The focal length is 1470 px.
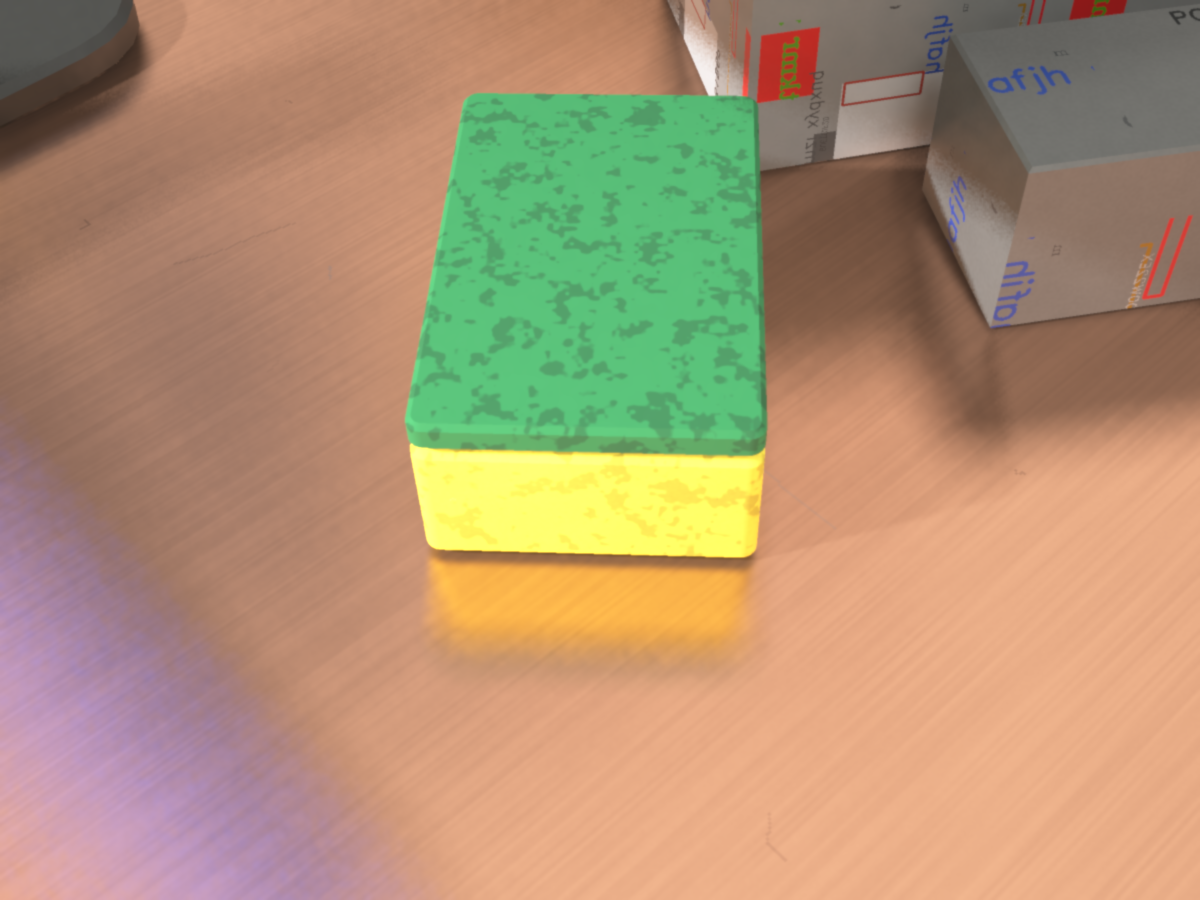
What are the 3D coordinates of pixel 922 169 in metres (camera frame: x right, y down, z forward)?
(0.070, -0.061, 0.321)

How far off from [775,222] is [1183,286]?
0.082 meters

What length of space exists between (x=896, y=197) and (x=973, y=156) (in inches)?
1.30

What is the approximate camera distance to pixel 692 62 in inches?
13.75

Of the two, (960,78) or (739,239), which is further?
(960,78)

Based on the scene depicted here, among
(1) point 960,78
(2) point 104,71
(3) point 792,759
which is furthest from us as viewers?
(2) point 104,71

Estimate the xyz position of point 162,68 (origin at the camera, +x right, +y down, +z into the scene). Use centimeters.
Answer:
(-10.5, -9.2, 35.3)

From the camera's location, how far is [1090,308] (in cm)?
28.9

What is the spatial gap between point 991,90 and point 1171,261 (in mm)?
49

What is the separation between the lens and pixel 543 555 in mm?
256

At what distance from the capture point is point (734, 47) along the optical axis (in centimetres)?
30.9

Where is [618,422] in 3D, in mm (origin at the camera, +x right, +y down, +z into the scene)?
(3, -4, 230)

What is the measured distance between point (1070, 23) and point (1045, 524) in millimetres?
102

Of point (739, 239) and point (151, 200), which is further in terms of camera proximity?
point (151, 200)

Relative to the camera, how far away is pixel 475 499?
244mm

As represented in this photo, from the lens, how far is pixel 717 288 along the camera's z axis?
249 millimetres

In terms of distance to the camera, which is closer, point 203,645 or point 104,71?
point 203,645

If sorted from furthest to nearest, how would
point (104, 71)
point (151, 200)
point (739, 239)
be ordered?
point (104, 71)
point (151, 200)
point (739, 239)

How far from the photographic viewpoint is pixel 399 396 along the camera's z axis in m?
0.281

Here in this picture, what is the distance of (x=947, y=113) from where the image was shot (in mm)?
294

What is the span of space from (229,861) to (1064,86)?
7.85 inches

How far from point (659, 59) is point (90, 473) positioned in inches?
6.53

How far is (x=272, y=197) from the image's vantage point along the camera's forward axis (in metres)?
0.321
